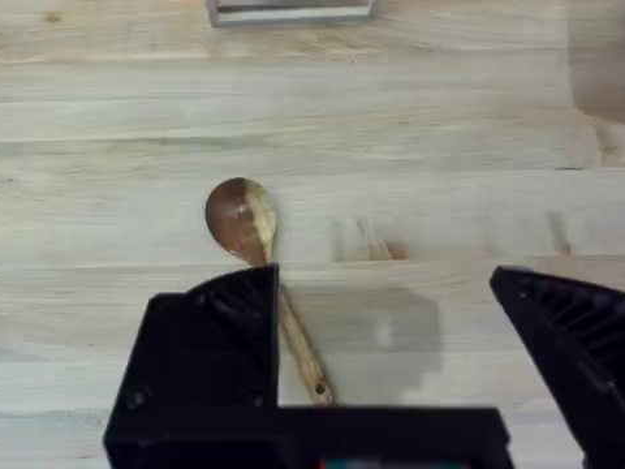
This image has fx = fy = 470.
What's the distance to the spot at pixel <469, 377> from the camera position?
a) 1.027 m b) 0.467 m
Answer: b) 0.467 m
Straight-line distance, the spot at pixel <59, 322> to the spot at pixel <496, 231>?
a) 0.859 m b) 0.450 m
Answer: b) 0.450 m
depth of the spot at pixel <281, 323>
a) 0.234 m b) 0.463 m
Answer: b) 0.463 m
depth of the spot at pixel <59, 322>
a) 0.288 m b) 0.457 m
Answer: b) 0.457 m
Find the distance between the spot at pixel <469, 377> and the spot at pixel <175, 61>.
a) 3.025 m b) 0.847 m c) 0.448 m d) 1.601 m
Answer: c) 0.448 m
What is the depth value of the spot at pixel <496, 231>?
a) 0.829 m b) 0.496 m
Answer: b) 0.496 m
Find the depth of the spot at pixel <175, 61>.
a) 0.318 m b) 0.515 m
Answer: b) 0.515 m
